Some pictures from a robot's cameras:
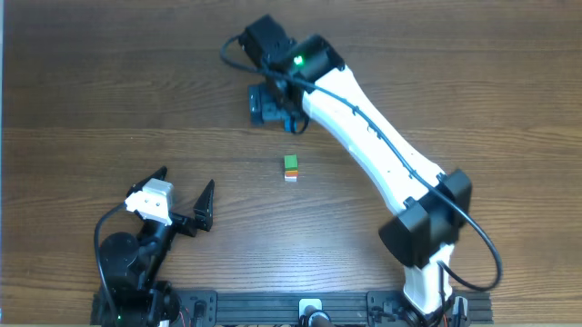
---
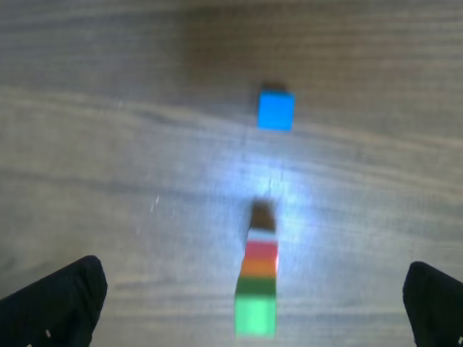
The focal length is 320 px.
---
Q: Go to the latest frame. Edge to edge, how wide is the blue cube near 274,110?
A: 2.8 cm
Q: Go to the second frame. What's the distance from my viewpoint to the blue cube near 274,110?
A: 24.3 cm
